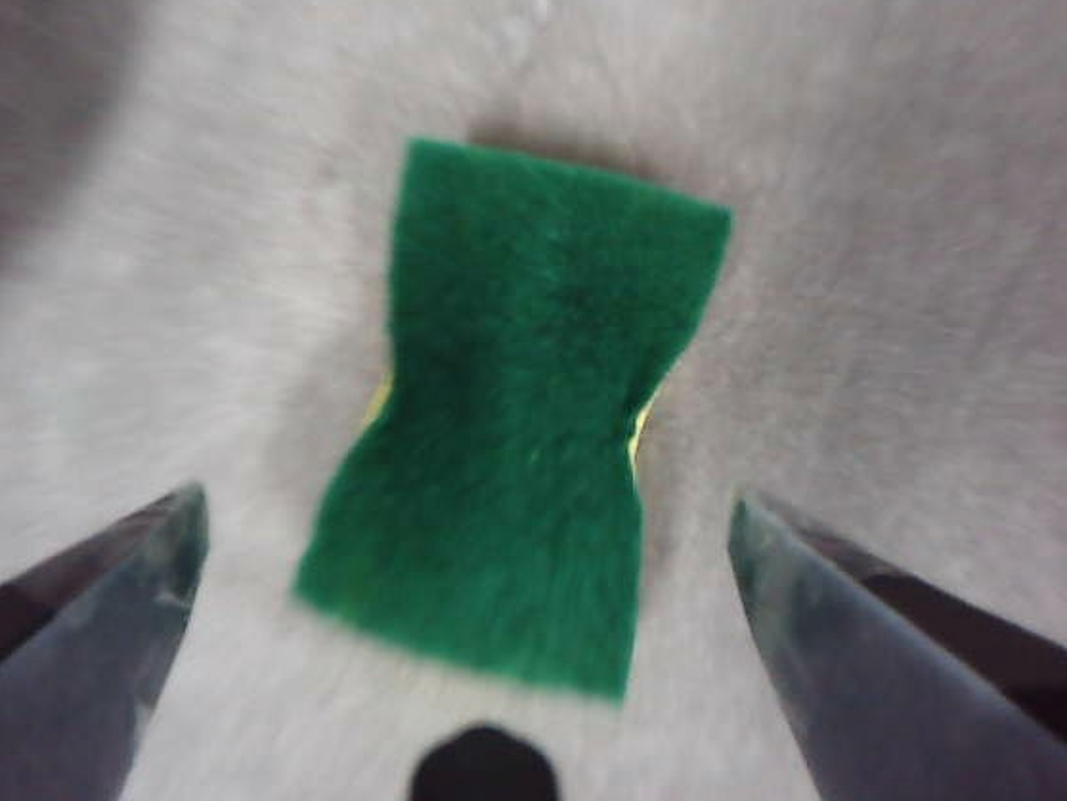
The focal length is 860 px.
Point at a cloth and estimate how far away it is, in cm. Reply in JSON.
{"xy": [524, 411], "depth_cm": 16.7}
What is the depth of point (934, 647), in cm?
8.6
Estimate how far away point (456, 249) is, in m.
0.17
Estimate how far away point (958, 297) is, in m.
0.20
